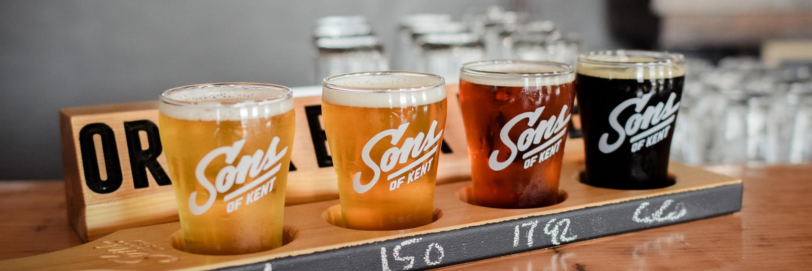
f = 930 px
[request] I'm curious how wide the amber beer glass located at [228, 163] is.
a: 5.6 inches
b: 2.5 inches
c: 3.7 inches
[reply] b
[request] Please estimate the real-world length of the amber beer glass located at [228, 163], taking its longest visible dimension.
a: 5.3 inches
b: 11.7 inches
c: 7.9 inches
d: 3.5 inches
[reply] d
